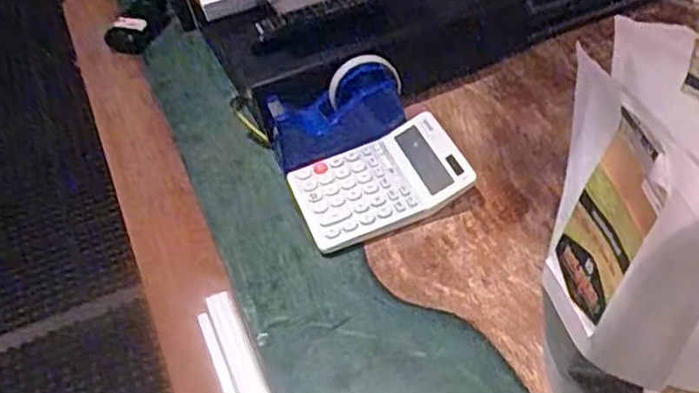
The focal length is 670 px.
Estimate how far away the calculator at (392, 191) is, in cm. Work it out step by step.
Endpoints: (305, 223), (461, 152)
Real size ≈ 19.0 cm
Size in the image = sqrt((461 - 305)^2 + (223 - 152)^2) = 171 px
Depth = focal length * real size / size in the image = 670 * 19.0 / 171 = 74.4 cm
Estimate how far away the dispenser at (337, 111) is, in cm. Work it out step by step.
Endpoints: (272, 137), (401, 85)
Real size ≈ 16.1 cm
Size in the image = sqrt((401 - 272)^2 + (137 - 85)^2) = 139 px
Depth = focal length * real size / size in the image = 670 * 16.1 / 139 = 77.6 cm
